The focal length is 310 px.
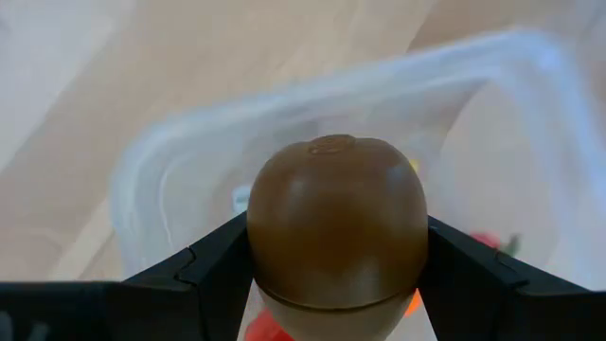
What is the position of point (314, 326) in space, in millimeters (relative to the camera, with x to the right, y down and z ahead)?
(2, 40, 81)

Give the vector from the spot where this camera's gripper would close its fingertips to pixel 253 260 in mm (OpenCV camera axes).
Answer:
(-25, 6, -22)

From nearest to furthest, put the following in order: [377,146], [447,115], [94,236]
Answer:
[377,146] → [94,236] → [447,115]

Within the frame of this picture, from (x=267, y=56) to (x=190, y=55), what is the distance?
0.038 meters

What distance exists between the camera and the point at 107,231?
0.466 ft

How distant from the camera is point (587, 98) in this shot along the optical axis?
183 mm

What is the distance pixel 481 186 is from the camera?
0.558 ft

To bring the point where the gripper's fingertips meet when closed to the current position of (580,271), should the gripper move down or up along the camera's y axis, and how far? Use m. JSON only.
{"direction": "down", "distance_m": 0.038}

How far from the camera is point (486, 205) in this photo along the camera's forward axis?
170 mm

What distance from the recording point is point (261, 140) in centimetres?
15.5

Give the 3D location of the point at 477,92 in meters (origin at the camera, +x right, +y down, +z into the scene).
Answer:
(0.098, -0.046, 0.174)

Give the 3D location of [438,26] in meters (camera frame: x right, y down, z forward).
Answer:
(0.076, -0.084, 0.174)

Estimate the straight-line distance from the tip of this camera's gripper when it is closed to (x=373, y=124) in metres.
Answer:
0.075

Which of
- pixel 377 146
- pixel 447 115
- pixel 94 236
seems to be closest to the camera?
pixel 377 146

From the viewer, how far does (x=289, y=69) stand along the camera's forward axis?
15.9 centimetres

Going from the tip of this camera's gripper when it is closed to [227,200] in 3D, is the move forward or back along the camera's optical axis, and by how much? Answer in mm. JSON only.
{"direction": "forward", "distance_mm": 41}

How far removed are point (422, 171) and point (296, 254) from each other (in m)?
0.113

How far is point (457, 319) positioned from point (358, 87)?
121 mm

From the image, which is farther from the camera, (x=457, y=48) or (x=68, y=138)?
(x=457, y=48)

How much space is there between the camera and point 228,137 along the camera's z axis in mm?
152

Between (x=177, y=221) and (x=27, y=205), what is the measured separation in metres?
0.066

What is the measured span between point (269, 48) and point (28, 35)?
0.114 meters

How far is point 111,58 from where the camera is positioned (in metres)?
0.149

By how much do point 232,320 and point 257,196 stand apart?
33 millimetres

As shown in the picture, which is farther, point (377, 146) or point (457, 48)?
point (457, 48)

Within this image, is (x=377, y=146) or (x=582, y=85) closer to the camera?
(x=377, y=146)

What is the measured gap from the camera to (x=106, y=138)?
14.5 cm
